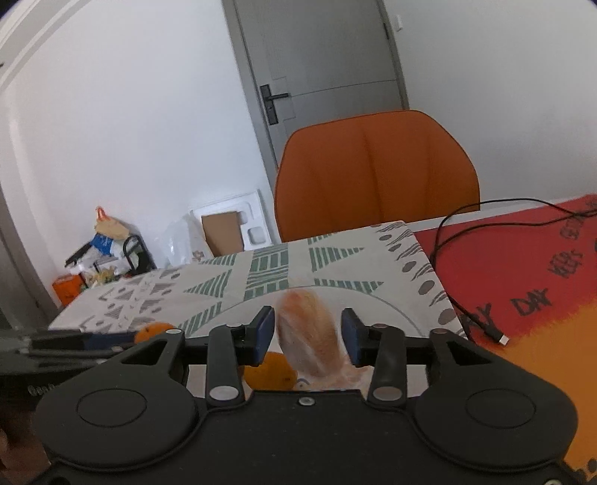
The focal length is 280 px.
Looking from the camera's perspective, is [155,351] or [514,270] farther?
[514,270]

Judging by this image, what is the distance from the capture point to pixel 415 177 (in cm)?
61.5

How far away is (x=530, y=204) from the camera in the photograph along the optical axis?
374 mm

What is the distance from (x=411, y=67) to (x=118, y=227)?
6.749ft

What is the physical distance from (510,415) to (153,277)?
1.712 ft

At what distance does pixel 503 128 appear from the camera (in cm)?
66.2

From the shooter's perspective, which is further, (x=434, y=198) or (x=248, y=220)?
(x=248, y=220)

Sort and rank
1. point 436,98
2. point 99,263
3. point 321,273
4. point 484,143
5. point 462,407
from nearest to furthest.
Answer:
point 462,407 < point 321,273 < point 484,143 < point 436,98 < point 99,263

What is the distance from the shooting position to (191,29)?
1.154 m

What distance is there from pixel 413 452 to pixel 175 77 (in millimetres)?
1810

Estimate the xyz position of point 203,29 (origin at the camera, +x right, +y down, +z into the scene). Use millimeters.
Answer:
(-600, -1260, 1162)

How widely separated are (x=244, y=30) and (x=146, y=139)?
894mm

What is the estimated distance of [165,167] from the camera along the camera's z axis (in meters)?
1.539

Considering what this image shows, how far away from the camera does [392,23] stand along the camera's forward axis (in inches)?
44.05

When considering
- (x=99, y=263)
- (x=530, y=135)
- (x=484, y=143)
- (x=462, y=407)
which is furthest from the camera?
(x=99, y=263)

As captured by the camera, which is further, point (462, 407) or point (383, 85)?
point (383, 85)

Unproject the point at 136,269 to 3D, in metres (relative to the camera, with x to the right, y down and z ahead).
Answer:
(-1.161, 0.148, 1.634)

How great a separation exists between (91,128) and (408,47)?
2.047m

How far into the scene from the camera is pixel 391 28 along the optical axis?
1.152 metres

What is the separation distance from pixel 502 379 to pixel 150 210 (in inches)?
77.77

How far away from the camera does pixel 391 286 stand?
0.282m

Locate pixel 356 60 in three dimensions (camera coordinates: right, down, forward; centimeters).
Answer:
(27.1, -103.5, 127.8)

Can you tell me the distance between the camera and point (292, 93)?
136.8cm
